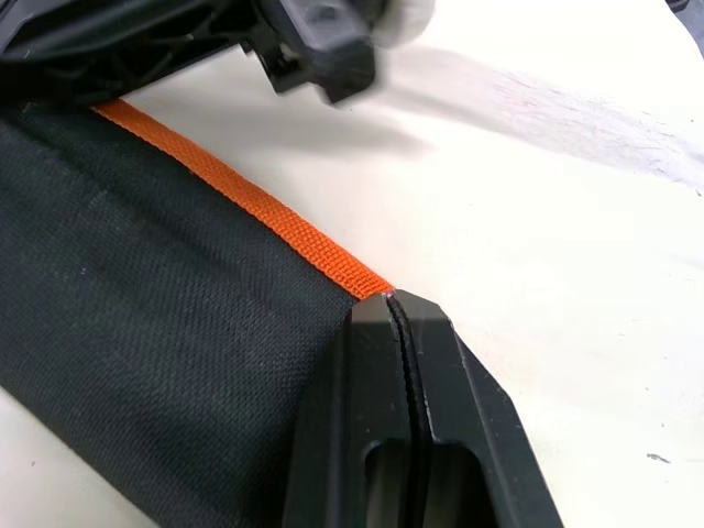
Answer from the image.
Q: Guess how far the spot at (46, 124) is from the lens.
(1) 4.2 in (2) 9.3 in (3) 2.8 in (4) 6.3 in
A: 1
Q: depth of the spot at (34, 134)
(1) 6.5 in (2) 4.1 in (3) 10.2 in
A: 2
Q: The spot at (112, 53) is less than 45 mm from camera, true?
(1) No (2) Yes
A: 1
